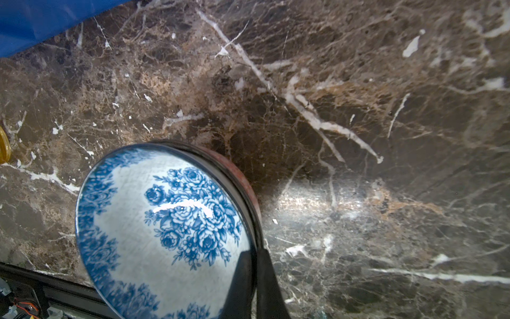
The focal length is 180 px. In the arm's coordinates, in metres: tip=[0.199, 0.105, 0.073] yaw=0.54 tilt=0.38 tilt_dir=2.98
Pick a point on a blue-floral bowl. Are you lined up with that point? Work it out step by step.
Blue-floral bowl: pixel (163, 237)
Where the gripper would land: (275, 202)
Error right in the picture ≈ -0.083 m
Error up in the picture ≈ -0.020 m
Picture right, in the arm's axes = (cos(yaw), sin(yaw)) = (cos(0.54), sin(0.54)) = (0.858, 0.514)
Picture up, in the arm's axes = (-sin(yaw), cos(yaw)) = (-0.514, 0.858)
Move = error right × picture right + error up × picture up = -0.083 × (0.858, 0.514) + (-0.020) × (-0.514, 0.858) = (-0.061, -0.060) m
New position = tip + move = (0.199, 0.105) + (-0.061, -0.060) = (0.138, 0.045) m
Length of the move = √((-0.061)² + (-0.060)²) = 0.086 m
Lined up (within 0.02 m)? 0.086 ≥ 0.02, so no
